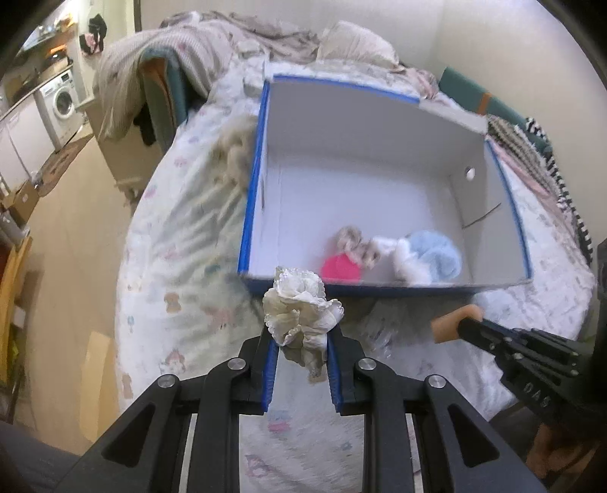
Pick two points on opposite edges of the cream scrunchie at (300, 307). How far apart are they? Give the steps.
Real span ≈ 4.4 cm
Edges: (286, 358), (314, 273)
Span in pixels = √((314 - 286)² + (358 - 273)²) = 89 px
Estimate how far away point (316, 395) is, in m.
0.203
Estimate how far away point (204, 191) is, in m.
0.320
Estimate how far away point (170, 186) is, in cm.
30.8
